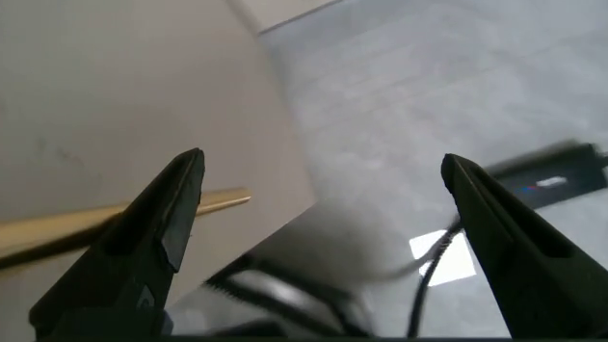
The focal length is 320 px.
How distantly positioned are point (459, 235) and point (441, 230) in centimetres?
4.0

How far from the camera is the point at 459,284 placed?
0.684 metres

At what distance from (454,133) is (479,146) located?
6.3 centimetres

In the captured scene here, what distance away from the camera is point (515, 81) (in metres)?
0.712

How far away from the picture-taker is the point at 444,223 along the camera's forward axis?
27.50 inches

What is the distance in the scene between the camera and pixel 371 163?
74.0cm

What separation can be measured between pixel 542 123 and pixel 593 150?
0.108 metres

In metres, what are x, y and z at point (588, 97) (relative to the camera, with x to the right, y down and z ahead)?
(0.622, -0.160, 0.690)

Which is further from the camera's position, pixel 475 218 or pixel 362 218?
pixel 362 218

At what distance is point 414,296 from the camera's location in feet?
2.307

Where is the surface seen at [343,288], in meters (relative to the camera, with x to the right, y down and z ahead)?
(0.090, 0.270, 0.726)

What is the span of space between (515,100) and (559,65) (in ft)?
0.383

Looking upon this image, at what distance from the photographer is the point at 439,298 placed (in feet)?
2.263

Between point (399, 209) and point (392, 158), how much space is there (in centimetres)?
11.8

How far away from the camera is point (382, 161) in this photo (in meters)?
0.736

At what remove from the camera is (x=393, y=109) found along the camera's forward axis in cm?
74.8

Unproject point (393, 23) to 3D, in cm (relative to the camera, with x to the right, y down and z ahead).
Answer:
(21.3, -35.2, 75.0)

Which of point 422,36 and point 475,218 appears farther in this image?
point 422,36

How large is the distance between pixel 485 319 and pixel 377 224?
0.998ft

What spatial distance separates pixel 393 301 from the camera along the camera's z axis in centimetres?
71.4
